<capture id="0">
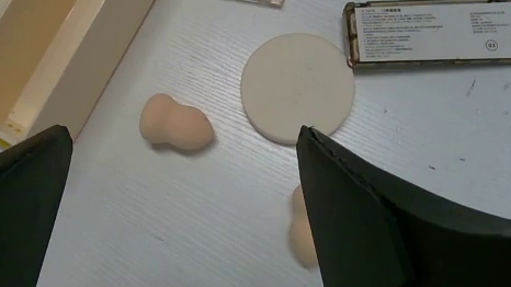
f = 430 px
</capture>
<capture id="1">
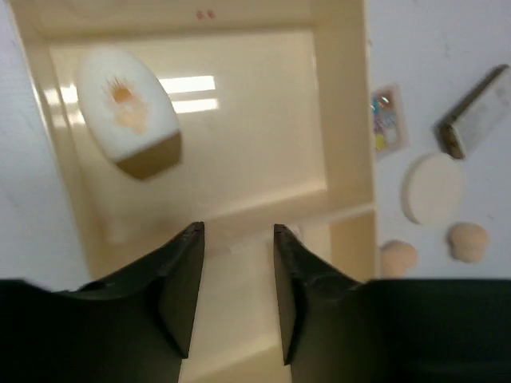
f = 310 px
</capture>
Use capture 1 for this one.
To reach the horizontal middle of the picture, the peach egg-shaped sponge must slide left.
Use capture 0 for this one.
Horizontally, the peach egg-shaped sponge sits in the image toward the left.
